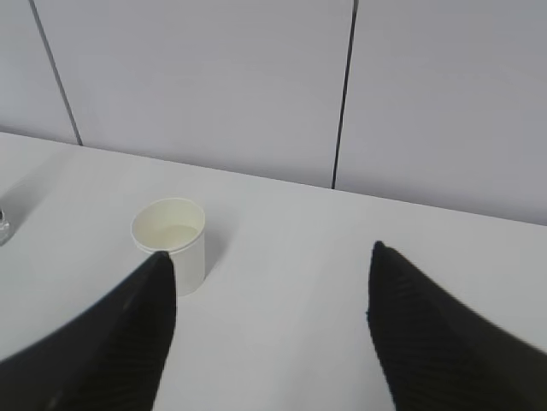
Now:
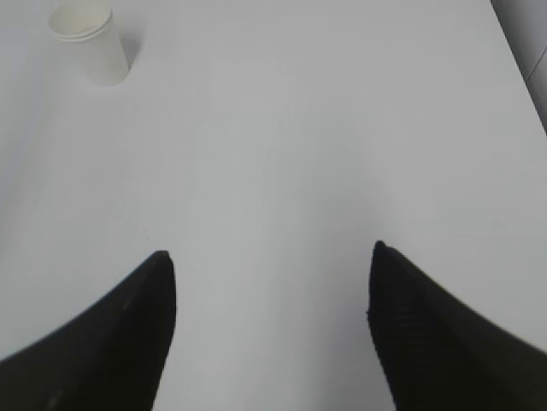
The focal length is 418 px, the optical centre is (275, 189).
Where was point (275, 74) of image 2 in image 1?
hidden
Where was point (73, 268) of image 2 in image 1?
out of view
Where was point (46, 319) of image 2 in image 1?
out of view
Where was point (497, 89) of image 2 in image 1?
out of view
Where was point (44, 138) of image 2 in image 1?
hidden
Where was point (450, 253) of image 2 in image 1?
out of view
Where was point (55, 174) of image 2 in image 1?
out of view
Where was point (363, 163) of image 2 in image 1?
out of view
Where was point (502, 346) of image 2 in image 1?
on the gripper
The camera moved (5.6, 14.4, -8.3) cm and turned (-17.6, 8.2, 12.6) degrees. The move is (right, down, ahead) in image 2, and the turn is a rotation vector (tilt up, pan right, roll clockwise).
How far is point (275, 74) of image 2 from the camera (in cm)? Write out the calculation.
Match in image 1: hidden, so can't triangulate
Estimated depth ≈ 53.3 cm
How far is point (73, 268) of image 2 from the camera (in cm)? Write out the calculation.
Match in image 1: out of view, so can't triangulate
Estimated depth ≈ 40.8 cm
